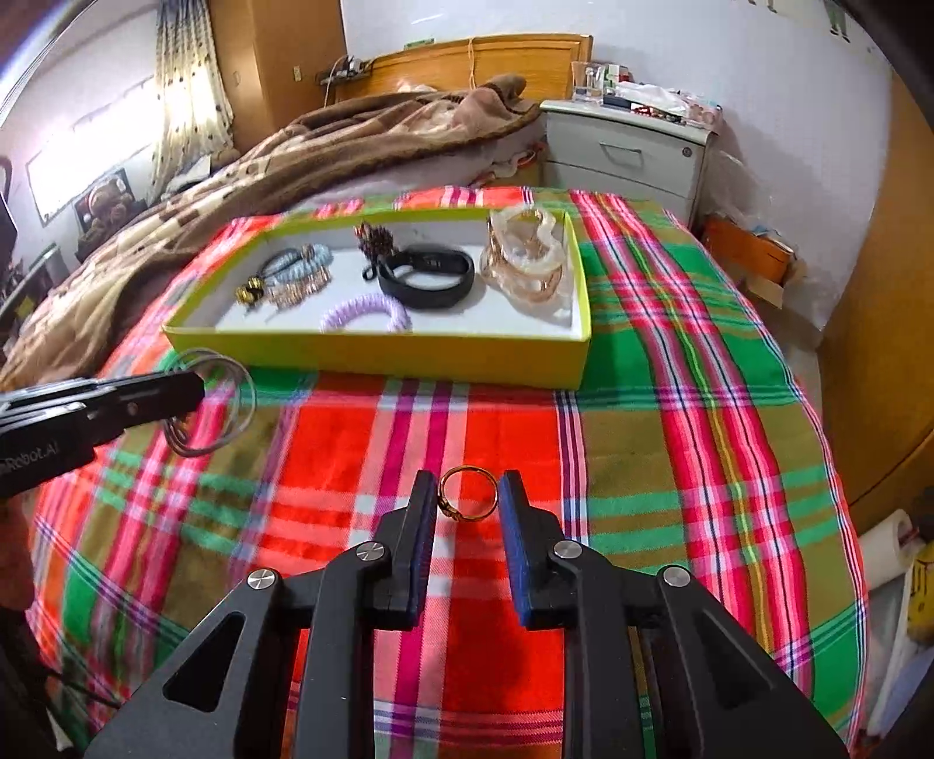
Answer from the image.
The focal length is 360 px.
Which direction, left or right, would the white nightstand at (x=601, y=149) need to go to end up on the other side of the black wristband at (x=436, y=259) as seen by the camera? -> Left.
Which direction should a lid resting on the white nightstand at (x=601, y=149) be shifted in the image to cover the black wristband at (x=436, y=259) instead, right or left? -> Left.
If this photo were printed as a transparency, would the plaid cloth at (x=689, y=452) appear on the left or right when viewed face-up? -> Right.
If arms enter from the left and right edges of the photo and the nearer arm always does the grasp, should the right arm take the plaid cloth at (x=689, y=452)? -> Yes.
